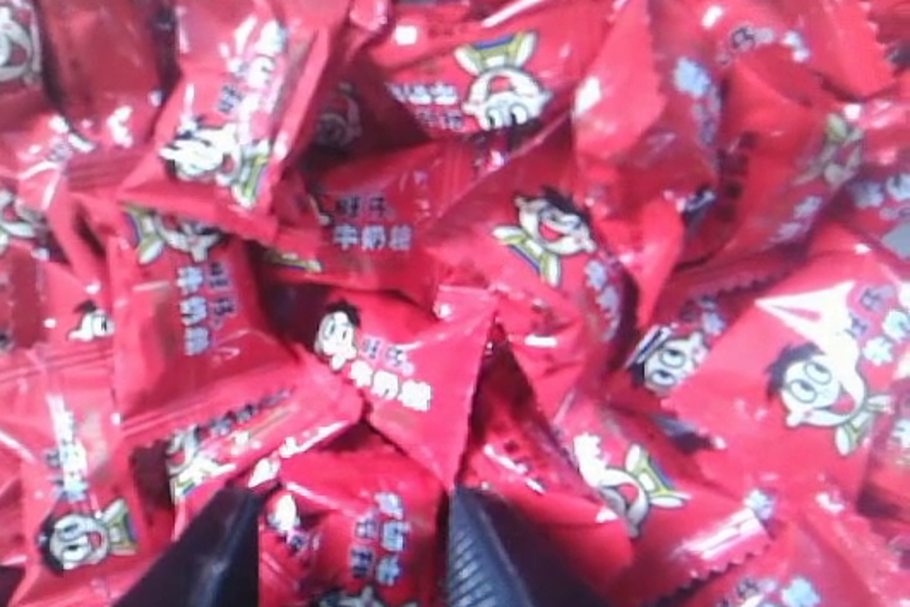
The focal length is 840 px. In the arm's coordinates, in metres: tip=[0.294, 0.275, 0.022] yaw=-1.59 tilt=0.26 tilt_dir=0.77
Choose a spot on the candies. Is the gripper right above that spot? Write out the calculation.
Candies: at (359, 606)
Where the gripper would land: (355, 546)
Offset right in the image ≈ 0.001 m
Offset up in the image ≈ -0.009 m
Image right, in the arm's axes = (cos(yaw), sin(yaw)) = (cos(-1.59), sin(-1.59)) = (-0.019, -1.000)
Image up, in the arm's axes = (-sin(yaw), cos(yaw)) = (1.000, -0.019)
Move = offset right × image right + offset up × image up = 0.001 × (-0.019, -1.000) + (-0.009) × (1.000, -0.019) = (-0.009, -0.001) m
Target = tip + move = (0.294, 0.275) + (-0.009, -0.001) = (0.285, 0.274) m
Length of the move = √((-0.009)² + (-0.001)²) = 0.009 m
Lined up (within 0.02 m)? 0.009 < 0.02, so yes
